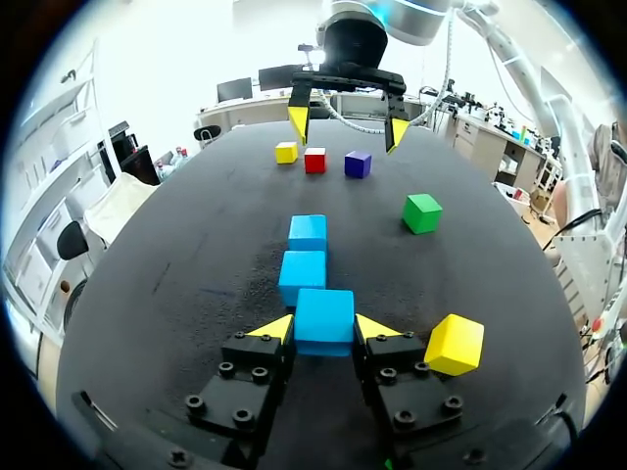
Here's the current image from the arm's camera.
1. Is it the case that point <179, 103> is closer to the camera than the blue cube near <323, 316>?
no
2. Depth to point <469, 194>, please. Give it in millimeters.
~270 mm
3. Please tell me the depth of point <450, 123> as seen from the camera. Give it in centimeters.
~162.3 cm
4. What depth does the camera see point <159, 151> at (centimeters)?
~160.6 cm
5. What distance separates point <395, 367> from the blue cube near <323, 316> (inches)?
~1.8 in
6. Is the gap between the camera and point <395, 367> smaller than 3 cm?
no
